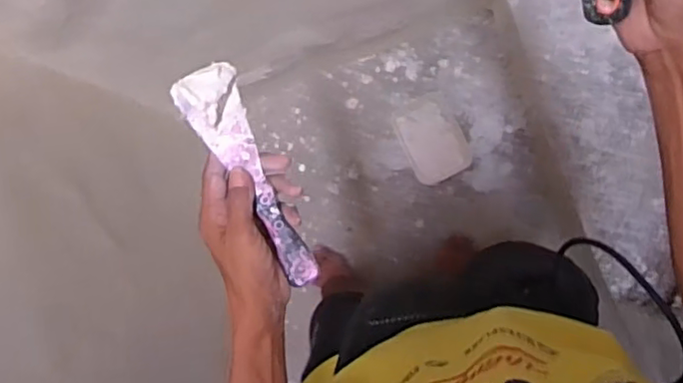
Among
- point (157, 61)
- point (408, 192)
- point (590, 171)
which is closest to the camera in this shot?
point (157, 61)

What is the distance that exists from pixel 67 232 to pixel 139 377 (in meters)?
0.240

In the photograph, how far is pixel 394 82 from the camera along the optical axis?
1.546 metres

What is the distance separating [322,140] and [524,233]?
555 millimetres

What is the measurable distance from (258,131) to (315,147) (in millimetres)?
150

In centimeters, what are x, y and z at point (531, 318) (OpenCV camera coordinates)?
(15.7, 10.5, 50.9)

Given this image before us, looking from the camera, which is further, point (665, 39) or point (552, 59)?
point (552, 59)

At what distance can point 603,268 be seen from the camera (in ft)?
4.079

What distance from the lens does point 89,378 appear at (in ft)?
2.732

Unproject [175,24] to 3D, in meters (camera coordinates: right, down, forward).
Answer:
(-0.259, -0.260, 0.962)

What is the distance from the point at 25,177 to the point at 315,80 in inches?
33.85

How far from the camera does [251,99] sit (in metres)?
1.563

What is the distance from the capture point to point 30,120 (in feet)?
2.773

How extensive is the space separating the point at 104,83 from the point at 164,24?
14.2 cm

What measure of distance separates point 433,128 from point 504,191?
23.6 cm

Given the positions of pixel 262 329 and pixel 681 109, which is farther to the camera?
pixel 262 329

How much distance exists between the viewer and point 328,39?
119.7 centimetres

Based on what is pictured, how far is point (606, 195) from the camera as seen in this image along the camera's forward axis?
4.035ft

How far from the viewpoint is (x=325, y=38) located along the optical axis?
1.192m

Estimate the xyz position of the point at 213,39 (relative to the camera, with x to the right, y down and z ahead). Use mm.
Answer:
(-218, -259, 1052)

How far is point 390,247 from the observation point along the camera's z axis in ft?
5.148

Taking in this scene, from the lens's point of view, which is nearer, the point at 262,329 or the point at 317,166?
the point at 262,329

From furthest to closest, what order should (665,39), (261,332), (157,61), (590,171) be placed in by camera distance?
1. (590,171)
2. (157,61)
3. (261,332)
4. (665,39)
